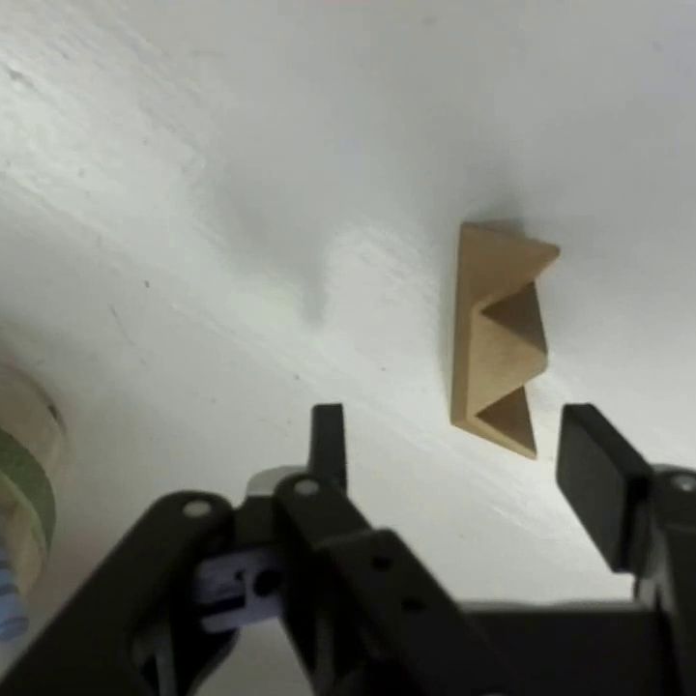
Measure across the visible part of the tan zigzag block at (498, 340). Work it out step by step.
Physical size ≈ 6.1 cm
Edges: (488, 440), (510, 224)
Size in pixels = √((510 - 488)² + (440 - 224)²) = 217 px
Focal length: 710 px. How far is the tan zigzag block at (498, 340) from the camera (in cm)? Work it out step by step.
Distance from the camera = focal length × physical size / size in pixels = 710 × 6.1 / 217 = 20.0 cm
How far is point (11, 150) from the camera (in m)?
0.173
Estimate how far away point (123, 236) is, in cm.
18.5
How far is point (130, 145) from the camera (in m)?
0.174
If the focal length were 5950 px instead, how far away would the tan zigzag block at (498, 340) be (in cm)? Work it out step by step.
Distance from the camera = focal length × physical size / size in pixels = 5950 × 6.1 / 217 = 167.3 cm
